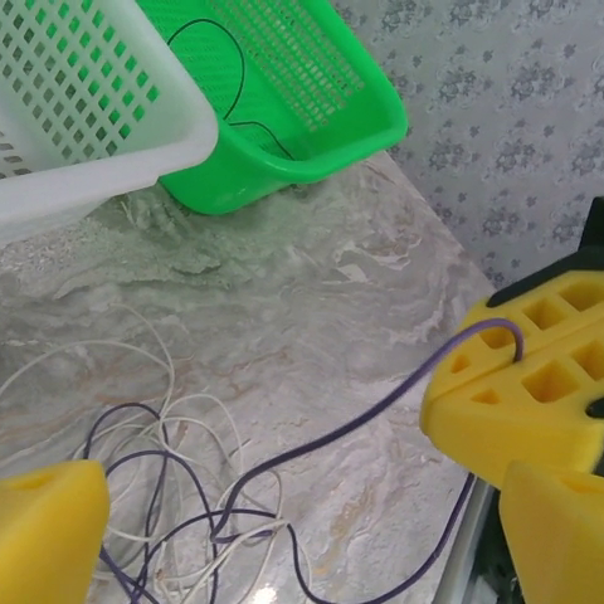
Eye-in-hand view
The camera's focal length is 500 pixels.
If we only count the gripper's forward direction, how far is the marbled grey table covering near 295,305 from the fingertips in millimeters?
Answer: Approximately 277 mm.
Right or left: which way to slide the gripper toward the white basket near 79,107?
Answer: Left.
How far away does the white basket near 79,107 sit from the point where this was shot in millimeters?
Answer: Approximately 283 mm.
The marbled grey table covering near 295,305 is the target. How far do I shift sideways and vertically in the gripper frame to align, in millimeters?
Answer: 6 mm to the left, then 96 mm down.
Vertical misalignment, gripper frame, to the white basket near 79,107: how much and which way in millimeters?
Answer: 51 mm up.
